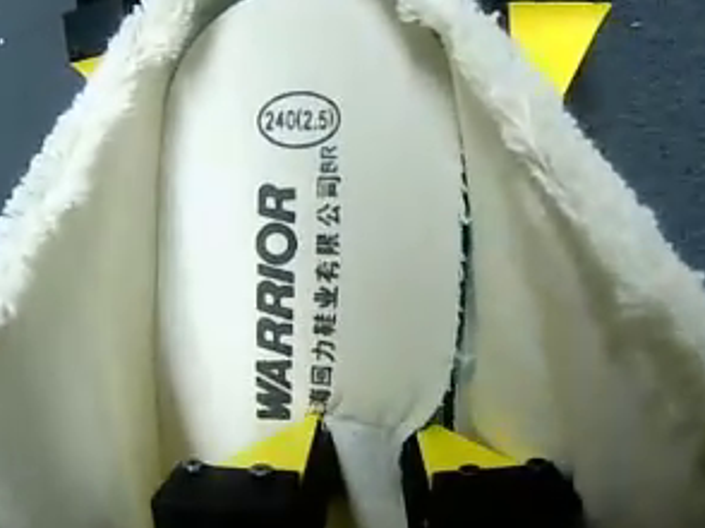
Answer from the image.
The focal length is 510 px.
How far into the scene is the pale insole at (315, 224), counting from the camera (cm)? 9.9 cm
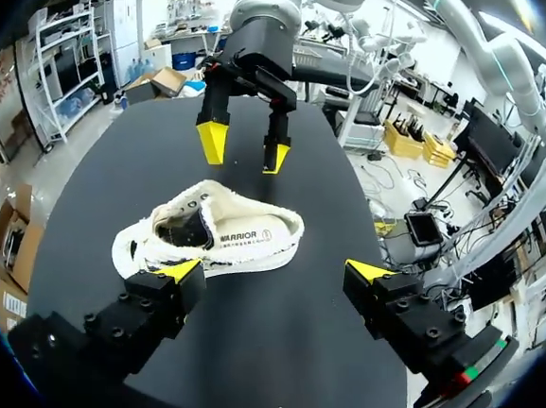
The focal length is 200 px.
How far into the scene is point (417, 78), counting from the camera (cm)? 343.1 cm
